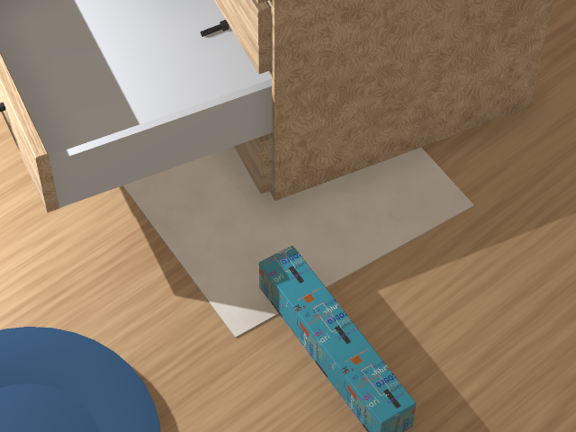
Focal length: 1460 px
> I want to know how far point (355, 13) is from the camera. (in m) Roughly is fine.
1.3
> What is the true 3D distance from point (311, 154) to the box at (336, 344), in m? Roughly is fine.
0.2
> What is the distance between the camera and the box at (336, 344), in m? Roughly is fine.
1.3
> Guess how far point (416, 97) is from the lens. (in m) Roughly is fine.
1.4
